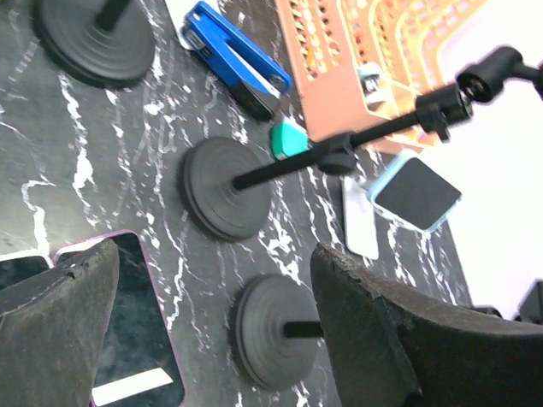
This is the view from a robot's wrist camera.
From the camera's viewpoint, should the phone @ (x=413, y=197) be moved right or left to close the sideways gap to the blue stapler @ (x=256, y=81)? Left.
After mirroring the image left-to-right, which would appear higher, the blue stapler @ (x=256, y=81) or the phone @ (x=413, y=197)? The blue stapler.
If the phone @ (x=413, y=197) were moved halfway toward the blue stapler @ (x=256, y=81), would it then be left of the blue stapler @ (x=256, y=81) in the camera's view? No.
